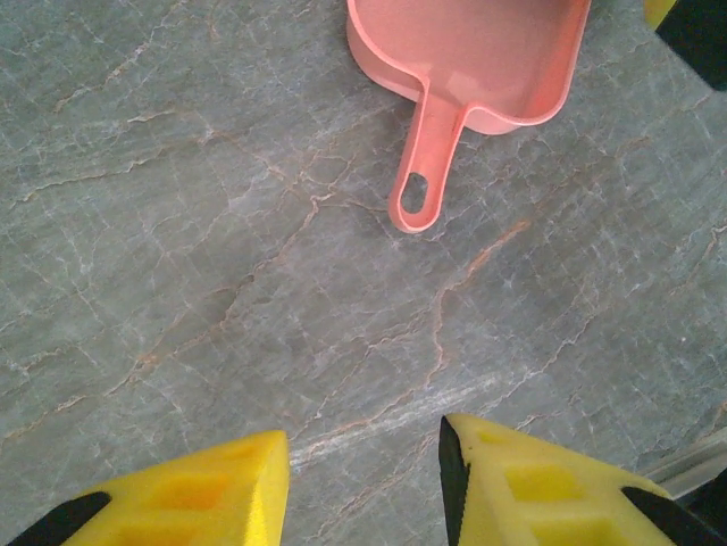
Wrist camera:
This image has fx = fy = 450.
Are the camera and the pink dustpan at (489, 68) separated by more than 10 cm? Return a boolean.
true
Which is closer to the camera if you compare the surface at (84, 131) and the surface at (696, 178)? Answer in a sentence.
It's the surface at (84, 131).
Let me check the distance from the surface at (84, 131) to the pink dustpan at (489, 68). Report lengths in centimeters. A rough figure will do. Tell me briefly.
Close to 23 cm.
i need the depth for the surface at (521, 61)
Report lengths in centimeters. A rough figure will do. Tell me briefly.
Depth: 28 cm.
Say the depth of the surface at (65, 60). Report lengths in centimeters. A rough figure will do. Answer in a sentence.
It's 22 cm away.
